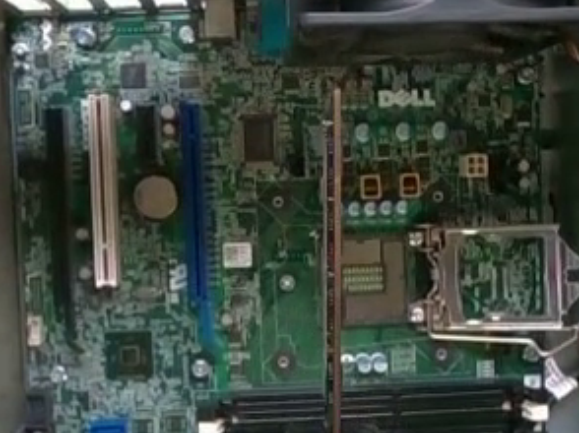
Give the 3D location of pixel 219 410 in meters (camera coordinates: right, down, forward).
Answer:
(-0.032, 0.088, 0.354)

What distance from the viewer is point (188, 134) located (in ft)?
1.167

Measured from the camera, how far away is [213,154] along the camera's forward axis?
1.183 ft

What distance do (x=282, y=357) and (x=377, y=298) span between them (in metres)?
0.052

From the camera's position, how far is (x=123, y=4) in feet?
1.151

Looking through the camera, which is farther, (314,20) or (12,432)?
(12,432)

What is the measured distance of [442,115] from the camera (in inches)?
14.34

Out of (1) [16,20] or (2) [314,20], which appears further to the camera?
(1) [16,20]

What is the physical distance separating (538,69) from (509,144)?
3.8cm

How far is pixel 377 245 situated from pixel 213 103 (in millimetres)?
100

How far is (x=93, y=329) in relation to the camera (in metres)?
0.362

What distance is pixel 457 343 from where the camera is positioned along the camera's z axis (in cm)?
37.1

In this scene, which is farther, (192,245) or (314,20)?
(192,245)

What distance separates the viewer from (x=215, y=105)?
0.360 meters

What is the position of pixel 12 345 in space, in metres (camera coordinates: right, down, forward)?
(-0.125, 0.058, 0.349)

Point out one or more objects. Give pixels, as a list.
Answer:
- ram (335,262)

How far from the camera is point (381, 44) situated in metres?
0.265

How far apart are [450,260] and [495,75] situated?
8.9cm
